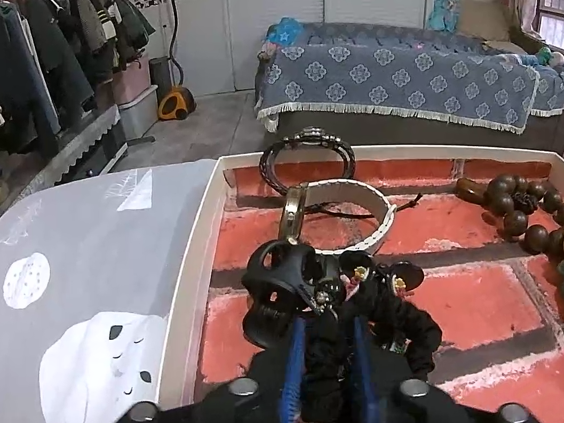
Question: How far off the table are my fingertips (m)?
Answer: 0.03 meters.

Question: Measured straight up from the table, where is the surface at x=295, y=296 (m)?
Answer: 0.03 meters.

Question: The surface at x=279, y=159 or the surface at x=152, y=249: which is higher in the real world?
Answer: The surface at x=279, y=159.

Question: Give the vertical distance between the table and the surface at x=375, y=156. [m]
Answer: 0.02 meters.

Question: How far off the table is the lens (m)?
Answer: 0.15 meters.

